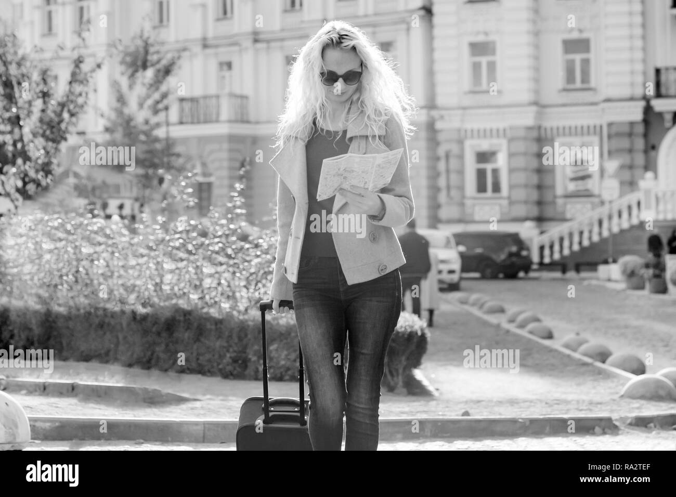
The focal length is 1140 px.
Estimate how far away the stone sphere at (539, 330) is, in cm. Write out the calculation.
Endpoints: (526, 326), (553, 338)
Physical size ≈ 41.1 cm
Size in pixels = √((553 − 526)² + (338 − 326)²) = 30 px
Distance from the camera = focal length × physical size ÷ size in pixels = 1140 × 41.1 ÷ 30 = 1561.8 cm
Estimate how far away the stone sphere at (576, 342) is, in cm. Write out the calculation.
Endpoints: (560, 344), (589, 340)
Physical size ≈ 35.9 cm
Size in pixels = √((589 − 560)² + (344 − 340)²) = 29 px
Distance from the camera = focal length × physical size ÷ size in pixels = 1140 × 35.9 ÷ 29 = 1411.2 cm
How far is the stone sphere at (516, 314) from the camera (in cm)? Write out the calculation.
Endpoints: (507, 322), (523, 309)
Physical size ≈ 34.3 cm
Size in pixels = √((523 − 507)² + (322 − 309)²) = 21 px
Distance from the camera = focal length × physical size ÷ size in pixels = 1140 × 34.3 ÷ 21 = 1862.0 cm
